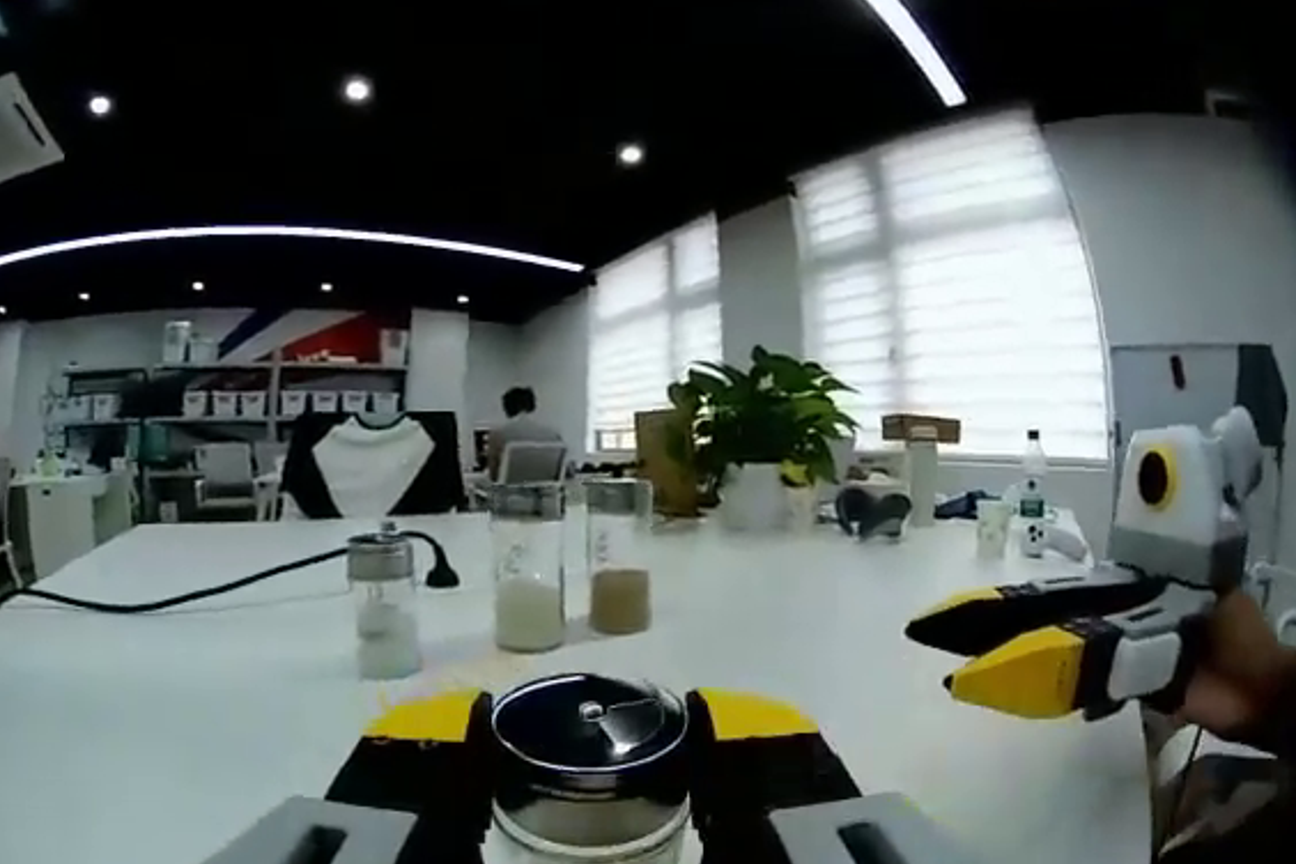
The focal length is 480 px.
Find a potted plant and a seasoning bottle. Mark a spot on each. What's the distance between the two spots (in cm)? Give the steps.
Potted plant: at (770, 414), depth ≈ 84.8 cm
Seasoning bottle: at (525, 508), depth ≈ 33.1 cm
Gap across the image ≈ 40.0 cm
Depth gap = 84.8 - 33.1 = 51.7 cm
Distance = √(gap across the image² + depth gap²) = √(40.0² + 51.7²) = 65.4 cm
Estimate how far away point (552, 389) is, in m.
5.043
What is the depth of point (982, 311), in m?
1.615
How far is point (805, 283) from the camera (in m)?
2.484
